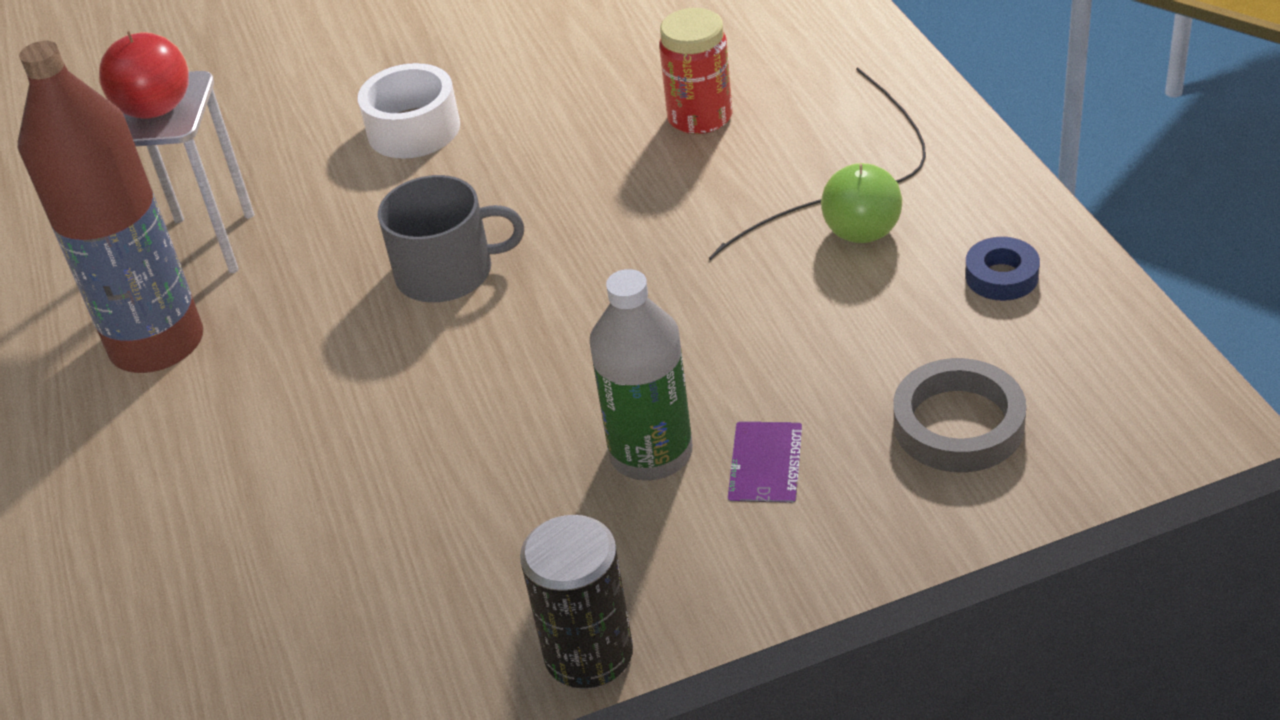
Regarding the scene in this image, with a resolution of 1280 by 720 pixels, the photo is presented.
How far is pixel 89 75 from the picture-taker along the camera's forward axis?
6.256 ft

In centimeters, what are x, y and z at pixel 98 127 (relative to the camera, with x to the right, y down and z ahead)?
(-43.4, -18.6, 139.1)

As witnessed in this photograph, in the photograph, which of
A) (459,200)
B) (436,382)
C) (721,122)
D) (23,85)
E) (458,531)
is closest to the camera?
(458,531)

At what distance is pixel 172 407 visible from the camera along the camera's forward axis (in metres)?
1.509

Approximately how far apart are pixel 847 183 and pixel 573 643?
53.1 cm

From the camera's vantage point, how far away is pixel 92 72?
1.911m

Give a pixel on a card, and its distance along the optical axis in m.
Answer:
[765, 462], 1.389 m

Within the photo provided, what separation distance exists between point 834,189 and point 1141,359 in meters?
0.304

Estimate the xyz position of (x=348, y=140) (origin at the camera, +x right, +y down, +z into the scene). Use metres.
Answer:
(-0.297, -0.223, 1.768)

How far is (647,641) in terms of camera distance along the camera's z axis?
127.5 cm

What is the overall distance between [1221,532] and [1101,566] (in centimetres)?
7.7

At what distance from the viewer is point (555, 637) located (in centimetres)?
120.9

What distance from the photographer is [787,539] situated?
1331mm

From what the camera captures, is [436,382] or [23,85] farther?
[23,85]

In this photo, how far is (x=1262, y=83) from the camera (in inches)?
117.69

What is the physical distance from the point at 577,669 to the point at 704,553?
154 mm

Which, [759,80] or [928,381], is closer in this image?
[928,381]

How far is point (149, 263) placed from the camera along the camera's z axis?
1.478m
